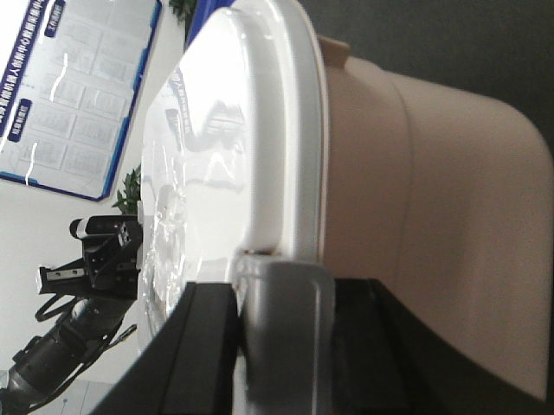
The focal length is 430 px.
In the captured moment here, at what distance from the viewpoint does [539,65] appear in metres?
0.222

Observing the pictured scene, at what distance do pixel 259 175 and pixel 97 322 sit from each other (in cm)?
43.0

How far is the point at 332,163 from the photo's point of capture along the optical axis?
0.115 metres

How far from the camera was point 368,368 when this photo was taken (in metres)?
0.082

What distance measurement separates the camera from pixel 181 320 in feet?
0.296

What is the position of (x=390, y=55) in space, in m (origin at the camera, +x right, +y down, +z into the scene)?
(0.106, -0.126, 0.393)

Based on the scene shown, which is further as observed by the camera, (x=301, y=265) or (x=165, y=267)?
(x=165, y=267)

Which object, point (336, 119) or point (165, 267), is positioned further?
point (165, 267)

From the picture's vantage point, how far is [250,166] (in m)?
0.111

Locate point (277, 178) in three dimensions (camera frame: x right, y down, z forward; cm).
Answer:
(0.1, -0.4, 11.0)

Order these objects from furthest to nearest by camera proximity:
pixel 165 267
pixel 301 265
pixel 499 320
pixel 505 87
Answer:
pixel 505 87
pixel 165 267
pixel 499 320
pixel 301 265

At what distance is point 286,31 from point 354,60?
0.032 metres

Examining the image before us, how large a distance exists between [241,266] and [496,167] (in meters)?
0.102

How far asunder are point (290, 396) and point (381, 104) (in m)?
0.089

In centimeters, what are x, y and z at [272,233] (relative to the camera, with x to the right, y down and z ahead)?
(0.0, 1.0, 10.8)

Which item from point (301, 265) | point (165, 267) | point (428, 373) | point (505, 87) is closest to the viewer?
point (428, 373)

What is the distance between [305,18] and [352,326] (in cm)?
8.4

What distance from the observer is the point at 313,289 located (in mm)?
97

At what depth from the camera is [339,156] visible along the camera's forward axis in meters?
0.117

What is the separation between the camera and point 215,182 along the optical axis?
5.44 inches

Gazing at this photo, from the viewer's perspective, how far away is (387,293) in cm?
10.2

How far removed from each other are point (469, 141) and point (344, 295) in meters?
0.083

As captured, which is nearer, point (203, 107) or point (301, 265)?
point (301, 265)
